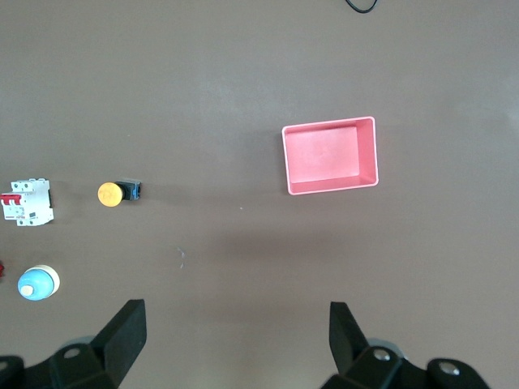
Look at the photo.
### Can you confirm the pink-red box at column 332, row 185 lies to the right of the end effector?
yep

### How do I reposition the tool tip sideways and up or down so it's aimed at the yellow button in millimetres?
left by 225 millimetres, up by 26 millimetres

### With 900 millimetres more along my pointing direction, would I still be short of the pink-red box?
nope

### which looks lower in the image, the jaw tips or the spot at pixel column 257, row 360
the spot at pixel column 257, row 360

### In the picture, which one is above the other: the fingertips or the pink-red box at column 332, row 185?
the pink-red box at column 332, row 185

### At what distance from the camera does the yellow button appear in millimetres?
about 495 millimetres

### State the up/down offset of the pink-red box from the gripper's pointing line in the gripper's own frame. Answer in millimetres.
up by 34 millimetres

